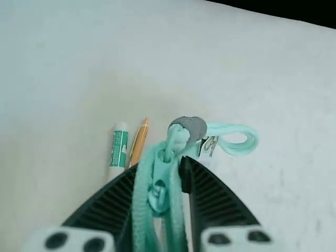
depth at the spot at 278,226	28.2 cm.
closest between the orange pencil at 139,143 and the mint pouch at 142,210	The mint pouch.
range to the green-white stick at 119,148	29.6 cm.
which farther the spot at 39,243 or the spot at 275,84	The spot at 275,84.
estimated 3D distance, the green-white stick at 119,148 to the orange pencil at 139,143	2.5 cm.
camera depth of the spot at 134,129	31.9 cm.
